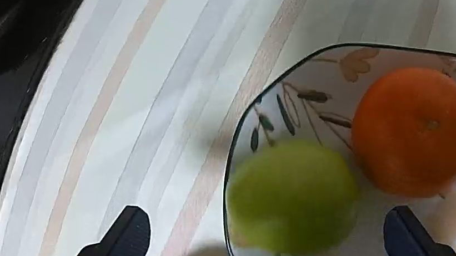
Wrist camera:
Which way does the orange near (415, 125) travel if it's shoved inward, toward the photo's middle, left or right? left
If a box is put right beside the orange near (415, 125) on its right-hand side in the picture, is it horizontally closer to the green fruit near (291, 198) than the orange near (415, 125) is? no
